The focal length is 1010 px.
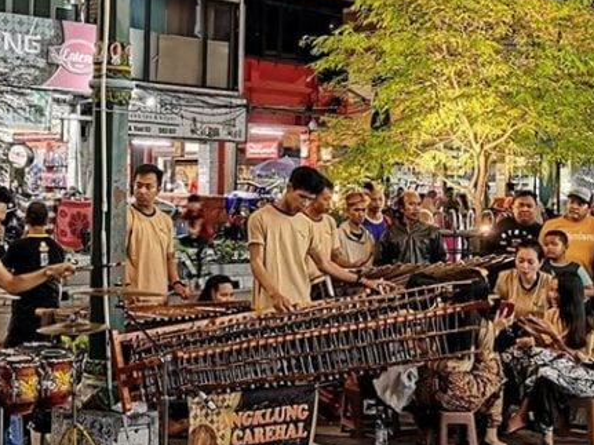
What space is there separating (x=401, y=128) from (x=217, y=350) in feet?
35.3

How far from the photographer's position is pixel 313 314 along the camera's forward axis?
7664 millimetres

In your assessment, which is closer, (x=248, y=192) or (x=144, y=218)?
(x=144, y=218)

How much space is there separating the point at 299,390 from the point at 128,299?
1537 millimetres

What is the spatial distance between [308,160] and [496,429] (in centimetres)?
2587

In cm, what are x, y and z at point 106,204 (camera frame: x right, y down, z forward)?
(-141, -13, 741)

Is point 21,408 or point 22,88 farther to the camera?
point 22,88

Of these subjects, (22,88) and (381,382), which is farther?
(22,88)

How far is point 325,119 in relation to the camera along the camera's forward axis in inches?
824

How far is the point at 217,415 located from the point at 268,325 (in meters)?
0.75

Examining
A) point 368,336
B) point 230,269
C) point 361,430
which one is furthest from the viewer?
point 230,269

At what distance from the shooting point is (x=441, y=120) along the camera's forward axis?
54.8 feet

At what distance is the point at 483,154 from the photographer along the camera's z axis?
1736cm

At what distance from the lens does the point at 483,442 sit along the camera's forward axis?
29.6 ft

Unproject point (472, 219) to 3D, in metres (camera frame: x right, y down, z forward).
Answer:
(3.48, -0.07, 20.94)

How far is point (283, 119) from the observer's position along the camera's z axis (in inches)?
1436

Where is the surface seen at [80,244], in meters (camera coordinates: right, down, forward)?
(-4.81, 0.49, 22.13)

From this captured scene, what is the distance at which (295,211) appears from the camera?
867 cm

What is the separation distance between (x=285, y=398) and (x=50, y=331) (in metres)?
2.54

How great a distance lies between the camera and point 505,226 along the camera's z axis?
13.0 m

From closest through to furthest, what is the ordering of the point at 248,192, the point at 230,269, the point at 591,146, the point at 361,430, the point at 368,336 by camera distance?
the point at 368,336 < the point at 361,430 < the point at 591,146 < the point at 230,269 < the point at 248,192

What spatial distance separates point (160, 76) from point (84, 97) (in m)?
3.67

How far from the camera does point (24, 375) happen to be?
5983 mm
